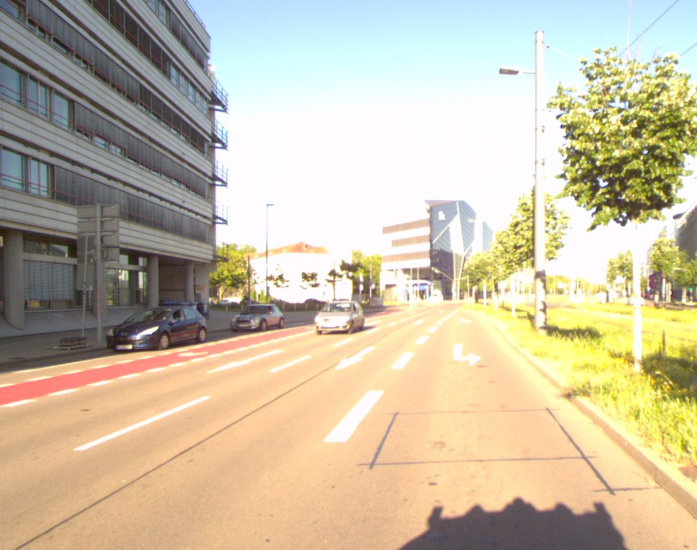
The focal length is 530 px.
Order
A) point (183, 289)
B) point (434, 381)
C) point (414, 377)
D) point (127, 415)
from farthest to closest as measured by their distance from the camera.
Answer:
point (183, 289)
point (414, 377)
point (434, 381)
point (127, 415)

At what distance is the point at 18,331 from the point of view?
23.5 m

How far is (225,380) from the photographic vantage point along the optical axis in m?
12.1

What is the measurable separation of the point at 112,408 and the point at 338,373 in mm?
4382

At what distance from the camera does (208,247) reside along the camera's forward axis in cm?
4325

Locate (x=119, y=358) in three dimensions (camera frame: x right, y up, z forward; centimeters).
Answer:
(-692, -270, 1831)

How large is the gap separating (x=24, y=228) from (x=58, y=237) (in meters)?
2.34

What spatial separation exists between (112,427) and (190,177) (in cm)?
3419

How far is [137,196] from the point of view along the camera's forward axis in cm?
3230

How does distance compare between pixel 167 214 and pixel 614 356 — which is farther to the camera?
pixel 167 214

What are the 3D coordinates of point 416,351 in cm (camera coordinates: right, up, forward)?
(219, -231, 1566)

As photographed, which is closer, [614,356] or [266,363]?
[614,356]

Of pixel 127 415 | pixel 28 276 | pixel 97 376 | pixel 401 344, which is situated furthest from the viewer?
pixel 28 276

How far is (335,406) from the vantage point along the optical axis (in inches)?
327

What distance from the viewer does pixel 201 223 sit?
4190 cm

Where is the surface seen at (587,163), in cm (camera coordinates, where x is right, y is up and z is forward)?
(404, 187, 832)

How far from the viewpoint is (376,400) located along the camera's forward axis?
338 inches

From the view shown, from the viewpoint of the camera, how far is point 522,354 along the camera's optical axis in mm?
12490

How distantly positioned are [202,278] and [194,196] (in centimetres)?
934

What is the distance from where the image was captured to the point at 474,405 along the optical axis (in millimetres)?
7599

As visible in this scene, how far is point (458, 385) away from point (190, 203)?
110 feet

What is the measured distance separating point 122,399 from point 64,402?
96 centimetres

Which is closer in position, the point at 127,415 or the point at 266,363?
the point at 127,415
